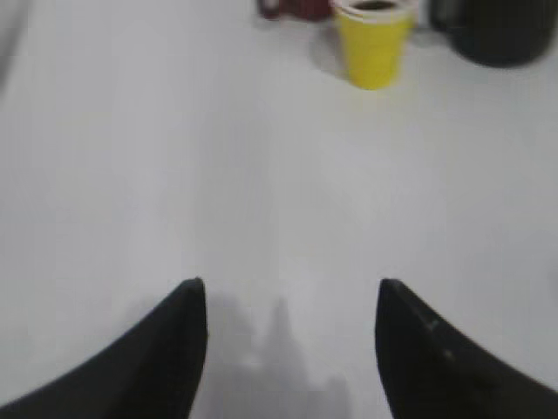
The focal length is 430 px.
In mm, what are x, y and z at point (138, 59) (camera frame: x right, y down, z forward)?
(-144, -139, 443)

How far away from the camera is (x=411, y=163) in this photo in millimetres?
335

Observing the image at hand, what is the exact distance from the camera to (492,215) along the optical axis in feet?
0.996

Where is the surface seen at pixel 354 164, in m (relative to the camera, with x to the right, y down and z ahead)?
(0.060, -0.024, 0.341)

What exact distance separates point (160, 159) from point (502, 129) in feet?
0.919

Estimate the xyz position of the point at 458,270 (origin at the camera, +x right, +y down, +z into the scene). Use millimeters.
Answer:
(118, 49, 284)

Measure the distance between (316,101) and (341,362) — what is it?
0.730ft

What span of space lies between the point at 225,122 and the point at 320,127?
8.5cm

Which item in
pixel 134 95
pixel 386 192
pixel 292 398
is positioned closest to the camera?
pixel 292 398

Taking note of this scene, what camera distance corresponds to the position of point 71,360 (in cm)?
27.7

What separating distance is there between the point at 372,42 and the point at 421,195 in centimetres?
12.7

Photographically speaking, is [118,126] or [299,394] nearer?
[299,394]

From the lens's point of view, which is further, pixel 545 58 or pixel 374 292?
pixel 545 58

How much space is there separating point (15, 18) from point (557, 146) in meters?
0.570

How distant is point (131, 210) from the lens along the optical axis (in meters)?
0.338

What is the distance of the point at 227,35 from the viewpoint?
1.480ft

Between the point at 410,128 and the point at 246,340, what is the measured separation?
212 mm

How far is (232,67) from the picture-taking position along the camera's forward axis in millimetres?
421

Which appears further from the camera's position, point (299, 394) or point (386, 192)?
point (386, 192)

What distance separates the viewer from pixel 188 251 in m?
0.312

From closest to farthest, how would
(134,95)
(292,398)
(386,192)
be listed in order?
(292,398) < (386,192) < (134,95)

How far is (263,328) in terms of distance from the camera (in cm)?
27.5

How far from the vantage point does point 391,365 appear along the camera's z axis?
105mm
